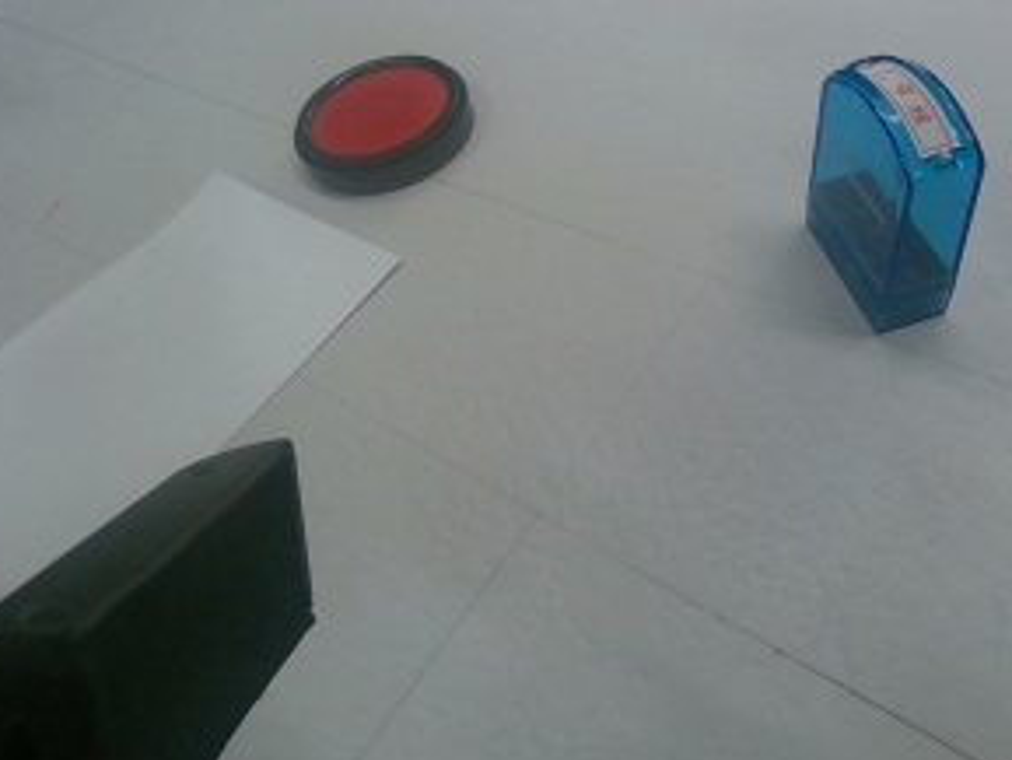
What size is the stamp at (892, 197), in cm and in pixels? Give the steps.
True size ~ 6.7 cm
Edge pixels: (875, 330), (911, 63)
Size in pixels = sqrt((911 - 875)**2 + (330 - 63)**2) = 269 px
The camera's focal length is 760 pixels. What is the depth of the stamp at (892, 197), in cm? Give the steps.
Depth = focal length * true size / size in pixels = 760 * 6.7 / 269 = 18.9 cm
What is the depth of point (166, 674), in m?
0.065
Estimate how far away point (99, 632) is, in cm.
5.7
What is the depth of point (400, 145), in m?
0.276
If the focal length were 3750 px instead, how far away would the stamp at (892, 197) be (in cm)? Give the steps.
Depth = focal length * true size / size in pixels = 3750 * 6.7 / 269 = 93.4 cm
